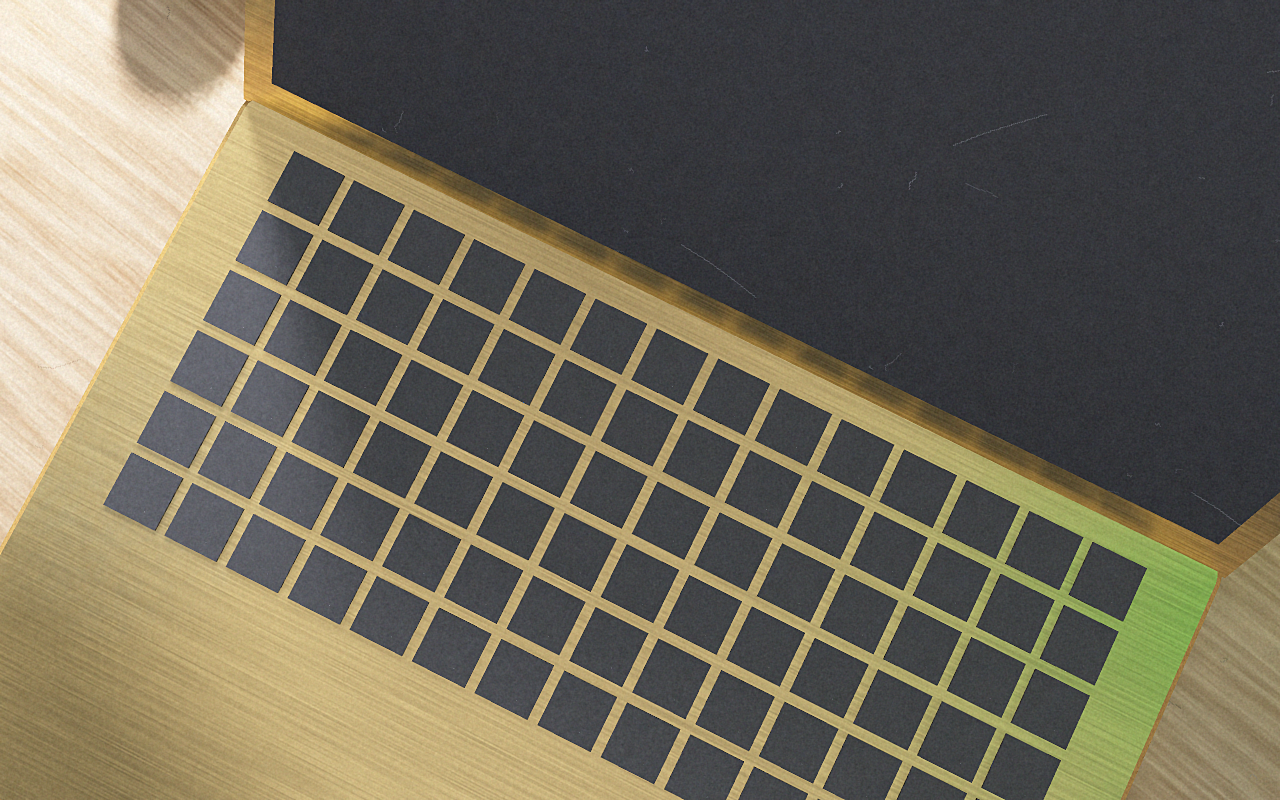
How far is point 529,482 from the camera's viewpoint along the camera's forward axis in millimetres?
356

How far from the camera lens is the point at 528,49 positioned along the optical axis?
0.319 meters

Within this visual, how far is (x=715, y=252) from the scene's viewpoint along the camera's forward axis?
13.46 inches

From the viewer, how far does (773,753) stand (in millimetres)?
348

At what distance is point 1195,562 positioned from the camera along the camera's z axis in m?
0.355

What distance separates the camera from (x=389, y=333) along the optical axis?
1.181 feet

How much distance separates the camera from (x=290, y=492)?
0.355 meters

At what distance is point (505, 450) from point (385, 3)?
0.121m

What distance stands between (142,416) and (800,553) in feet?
0.607

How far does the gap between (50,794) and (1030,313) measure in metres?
0.285

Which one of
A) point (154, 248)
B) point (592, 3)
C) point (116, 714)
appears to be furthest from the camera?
point (154, 248)

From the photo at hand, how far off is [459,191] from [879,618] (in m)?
0.165

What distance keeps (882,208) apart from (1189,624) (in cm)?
14.6

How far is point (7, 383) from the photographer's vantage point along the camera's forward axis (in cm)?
37.1

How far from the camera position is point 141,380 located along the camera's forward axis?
1.179 ft

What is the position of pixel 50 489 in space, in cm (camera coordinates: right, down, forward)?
(-16.2, 2.5, 35.6)

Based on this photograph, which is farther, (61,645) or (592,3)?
(61,645)

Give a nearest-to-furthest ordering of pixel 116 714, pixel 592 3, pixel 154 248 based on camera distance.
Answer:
pixel 592 3 < pixel 116 714 < pixel 154 248

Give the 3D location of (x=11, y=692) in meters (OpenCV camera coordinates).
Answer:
(-0.169, 0.079, 0.350)

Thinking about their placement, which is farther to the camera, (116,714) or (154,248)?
(154,248)

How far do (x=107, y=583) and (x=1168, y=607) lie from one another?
0.289 meters

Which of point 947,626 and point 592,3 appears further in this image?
point 947,626

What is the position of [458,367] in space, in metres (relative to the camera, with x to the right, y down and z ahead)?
(-0.050, -0.009, 0.359)
